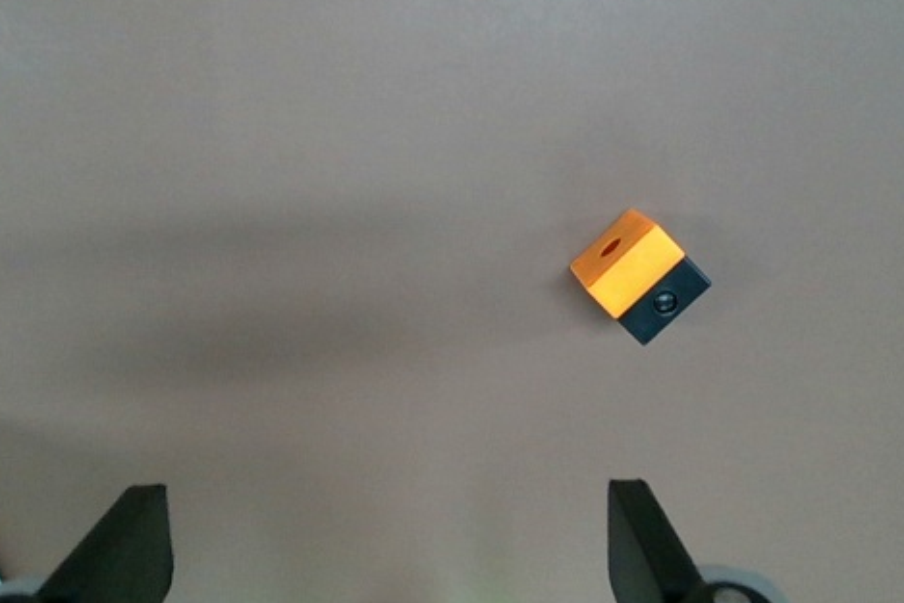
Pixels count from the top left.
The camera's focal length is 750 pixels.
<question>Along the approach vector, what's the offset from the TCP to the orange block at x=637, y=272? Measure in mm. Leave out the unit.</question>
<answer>394</answer>
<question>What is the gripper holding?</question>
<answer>nothing</answer>
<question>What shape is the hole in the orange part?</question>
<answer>oval</answer>
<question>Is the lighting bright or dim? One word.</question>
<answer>Dim</answer>
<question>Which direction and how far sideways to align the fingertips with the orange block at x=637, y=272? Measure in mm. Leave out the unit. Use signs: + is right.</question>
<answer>164</answer>
